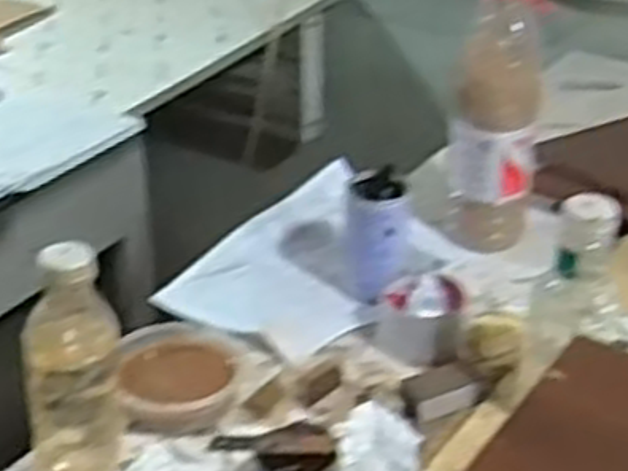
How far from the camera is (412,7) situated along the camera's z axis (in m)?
1.856

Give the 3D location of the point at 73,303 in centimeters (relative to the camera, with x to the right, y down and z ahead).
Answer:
(-18.1, 5.1, 83.5)

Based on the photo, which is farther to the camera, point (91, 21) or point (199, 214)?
point (199, 214)

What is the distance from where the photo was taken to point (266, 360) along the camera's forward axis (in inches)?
41.68

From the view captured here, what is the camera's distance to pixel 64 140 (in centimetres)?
141.0

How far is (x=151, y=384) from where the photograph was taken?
1.020 m

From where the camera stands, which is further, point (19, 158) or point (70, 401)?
point (19, 158)

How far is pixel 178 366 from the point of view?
1031 millimetres

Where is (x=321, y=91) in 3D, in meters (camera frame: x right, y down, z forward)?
(0.013, -0.249, 1.966)

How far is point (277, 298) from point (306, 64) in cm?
87.7

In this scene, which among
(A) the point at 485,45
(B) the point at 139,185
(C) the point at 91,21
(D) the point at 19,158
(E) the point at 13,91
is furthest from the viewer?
(B) the point at 139,185

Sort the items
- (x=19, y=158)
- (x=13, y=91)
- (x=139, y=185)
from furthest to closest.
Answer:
(x=139, y=185) > (x=13, y=91) > (x=19, y=158)

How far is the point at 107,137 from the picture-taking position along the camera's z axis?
1442mm

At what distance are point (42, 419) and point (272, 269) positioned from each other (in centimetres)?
38.0

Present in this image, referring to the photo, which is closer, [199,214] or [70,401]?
[70,401]

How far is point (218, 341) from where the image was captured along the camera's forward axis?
1054 mm

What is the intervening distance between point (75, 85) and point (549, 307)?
0.905 m

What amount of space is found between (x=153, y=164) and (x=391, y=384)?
138.3 cm

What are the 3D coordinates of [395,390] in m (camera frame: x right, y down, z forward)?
(0.072, 0.138, 0.993)

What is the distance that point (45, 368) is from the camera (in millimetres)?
847

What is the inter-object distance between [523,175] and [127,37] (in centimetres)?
78.4

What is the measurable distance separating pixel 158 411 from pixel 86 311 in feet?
0.507

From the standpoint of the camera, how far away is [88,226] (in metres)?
2.231
